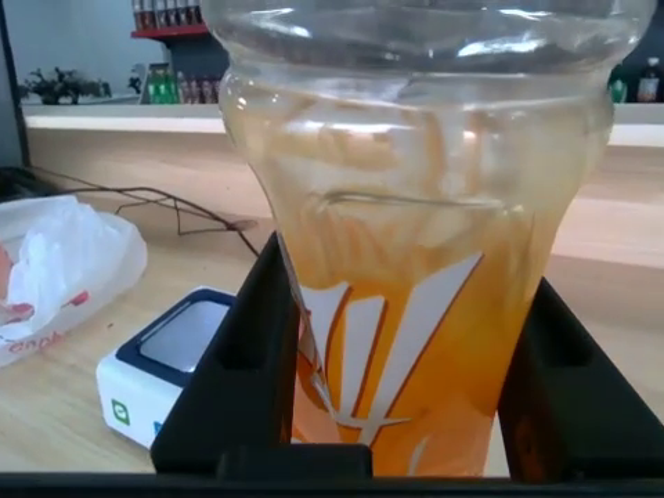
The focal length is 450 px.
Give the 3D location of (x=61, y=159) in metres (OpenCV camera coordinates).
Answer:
(-0.527, -0.175, 0.903)

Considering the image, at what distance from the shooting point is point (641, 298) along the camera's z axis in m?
0.43

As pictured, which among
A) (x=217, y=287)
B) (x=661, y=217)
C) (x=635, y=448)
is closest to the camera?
(x=635, y=448)

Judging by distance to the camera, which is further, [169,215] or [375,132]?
[169,215]

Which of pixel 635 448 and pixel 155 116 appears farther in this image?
pixel 155 116

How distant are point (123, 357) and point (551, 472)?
310 mm

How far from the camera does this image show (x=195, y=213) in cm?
75.0

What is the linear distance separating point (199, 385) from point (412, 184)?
48 mm

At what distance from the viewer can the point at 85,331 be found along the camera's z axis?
46.4cm

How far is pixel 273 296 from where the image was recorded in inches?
3.76

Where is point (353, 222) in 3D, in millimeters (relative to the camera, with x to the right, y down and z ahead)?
(3, -4, 74)

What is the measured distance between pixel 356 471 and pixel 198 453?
2.3 centimetres

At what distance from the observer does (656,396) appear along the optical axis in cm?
31.8

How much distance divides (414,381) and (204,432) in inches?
1.50

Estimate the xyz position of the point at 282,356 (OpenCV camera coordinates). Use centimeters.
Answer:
(-0.9, 2.0, 8.3)

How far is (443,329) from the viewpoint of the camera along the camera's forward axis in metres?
0.08

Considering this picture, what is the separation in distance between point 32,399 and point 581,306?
0.49 meters

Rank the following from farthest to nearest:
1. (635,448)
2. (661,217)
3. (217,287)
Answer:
(217,287)
(661,217)
(635,448)

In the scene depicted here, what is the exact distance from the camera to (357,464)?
0.06 m

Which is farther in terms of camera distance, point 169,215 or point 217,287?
point 169,215

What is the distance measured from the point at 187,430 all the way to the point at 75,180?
0.99m

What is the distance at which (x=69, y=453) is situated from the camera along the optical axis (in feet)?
1.05

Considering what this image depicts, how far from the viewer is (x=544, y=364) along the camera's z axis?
0.256ft
